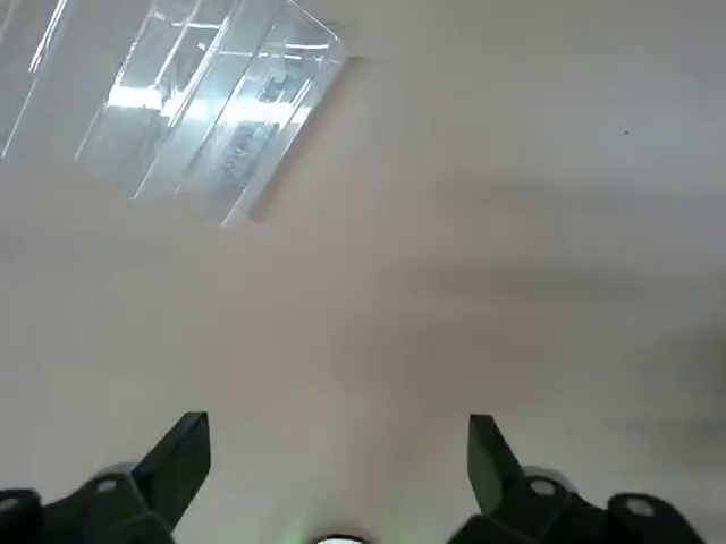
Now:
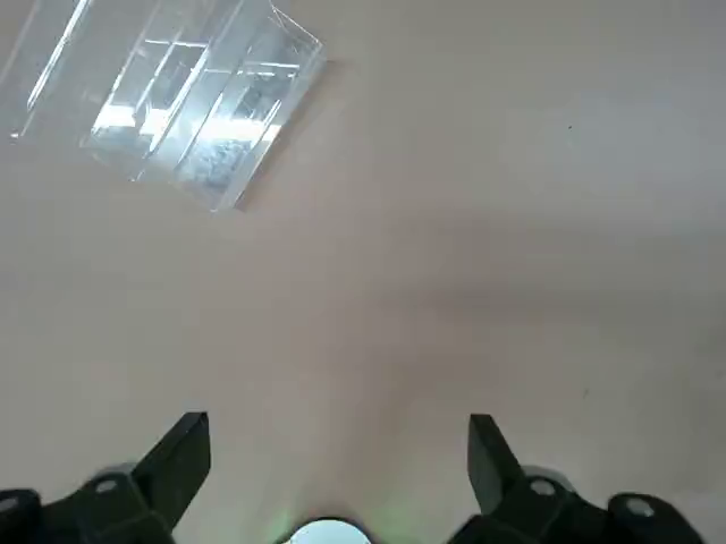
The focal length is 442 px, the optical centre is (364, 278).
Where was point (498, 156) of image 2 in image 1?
[540, 165]
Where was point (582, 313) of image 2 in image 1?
[628, 340]
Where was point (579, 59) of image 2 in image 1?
[643, 52]
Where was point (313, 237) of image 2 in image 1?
[331, 250]
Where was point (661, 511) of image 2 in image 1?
on the gripper
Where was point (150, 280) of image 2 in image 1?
[159, 290]
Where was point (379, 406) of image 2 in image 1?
[398, 428]
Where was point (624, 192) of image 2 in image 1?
[687, 207]
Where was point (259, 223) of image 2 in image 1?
[273, 234]
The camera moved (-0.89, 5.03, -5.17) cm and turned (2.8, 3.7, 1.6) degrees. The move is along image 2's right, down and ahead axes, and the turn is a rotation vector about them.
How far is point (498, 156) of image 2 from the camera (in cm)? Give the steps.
Match in image 1: (540, 165)
Lens distortion: small
Corrected for the turn = (540, 165) rotated by (-2.8, -3.7, -1.6) degrees = (503, 186)
Disparity in y = 186 − 156 = 30 px
Pixels from centre = 186 − 278 = -92 px
Depth = (focal length × move down − pixels from centre × move ahead) ÷ disparity = (442 × 5.03 − (-92) × (-5.17)) ÷ 30 = (2223.26 − 475.64) ÷ 30 = 1747.62 ÷ 30 = 58.3 cm
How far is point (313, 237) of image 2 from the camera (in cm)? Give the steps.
Match in image 1: (331, 250)
Lens distortion: small
Corrected for the turn = (331, 250) rotated by (-2.8, -3.7, -1.6) degrees = (302, 273)
Disparity in y = 273 − 237 = 36 px
Pixels from centre = 273 − 278 = -5 px
Depth = (focal length × move down − pixels from centre × move ahead) ÷ disparity = (442 × 5.03 − (-5) × (-5.17)) ÷ 36 = (2223.26 − 25.85) ÷ 36 = 2197.41 ÷ 36 = 61.0 cm
